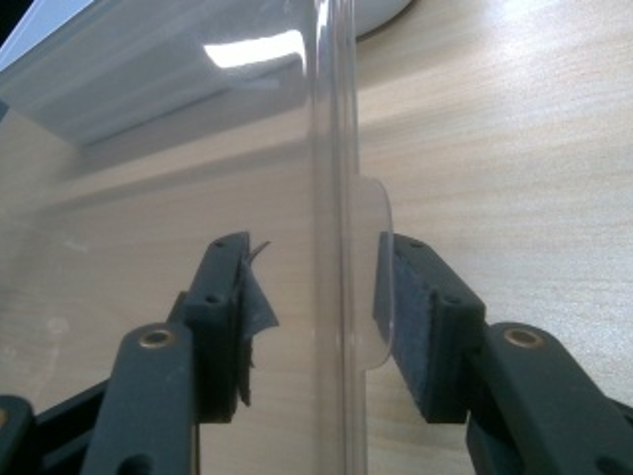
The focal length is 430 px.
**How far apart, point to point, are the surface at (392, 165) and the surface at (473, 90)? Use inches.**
1.6 in

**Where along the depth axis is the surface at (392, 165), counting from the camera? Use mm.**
170 mm

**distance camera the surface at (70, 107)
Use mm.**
268 mm

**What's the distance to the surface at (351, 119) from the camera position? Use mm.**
190 mm

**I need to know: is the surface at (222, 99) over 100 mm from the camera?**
Yes

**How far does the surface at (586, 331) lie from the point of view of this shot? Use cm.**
11.5 cm

